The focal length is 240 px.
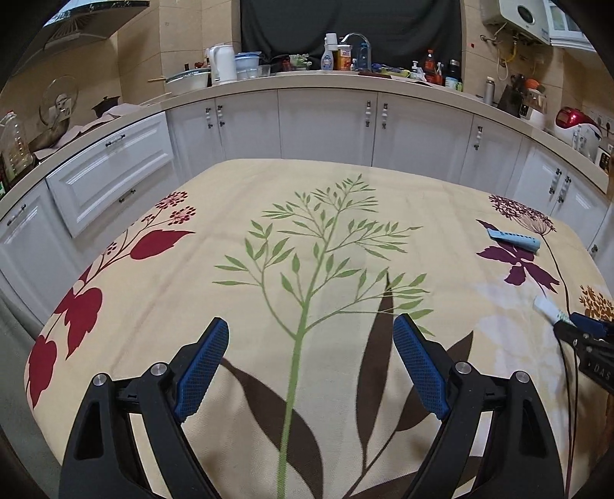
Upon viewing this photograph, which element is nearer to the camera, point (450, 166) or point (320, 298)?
point (320, 298)

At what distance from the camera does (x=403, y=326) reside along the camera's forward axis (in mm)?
102

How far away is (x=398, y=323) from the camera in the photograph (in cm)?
10.7

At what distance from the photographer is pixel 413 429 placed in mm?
99

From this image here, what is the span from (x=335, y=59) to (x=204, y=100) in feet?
2.808

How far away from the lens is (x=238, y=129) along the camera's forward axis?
1009 mm

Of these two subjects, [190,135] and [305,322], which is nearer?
[305,322]

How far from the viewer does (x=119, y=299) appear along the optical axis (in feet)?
0.546

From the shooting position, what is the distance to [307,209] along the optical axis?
0.268 meters

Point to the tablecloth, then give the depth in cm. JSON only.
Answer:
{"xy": [326, 245], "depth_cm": 21.7}

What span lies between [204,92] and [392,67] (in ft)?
3.651

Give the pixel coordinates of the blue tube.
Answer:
(514, 239)

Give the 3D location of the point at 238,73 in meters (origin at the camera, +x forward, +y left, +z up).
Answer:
(1.032, 0.426, 1.093)

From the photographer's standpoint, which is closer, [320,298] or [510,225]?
[320,298]

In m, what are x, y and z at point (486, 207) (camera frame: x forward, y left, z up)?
(0.282, -0.271, 0.077)

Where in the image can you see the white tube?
(550, 310)

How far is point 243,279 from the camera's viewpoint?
0.188 metres

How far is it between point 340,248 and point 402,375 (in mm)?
125

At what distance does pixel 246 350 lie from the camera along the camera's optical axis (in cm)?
14.2

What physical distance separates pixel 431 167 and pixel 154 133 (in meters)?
1.427
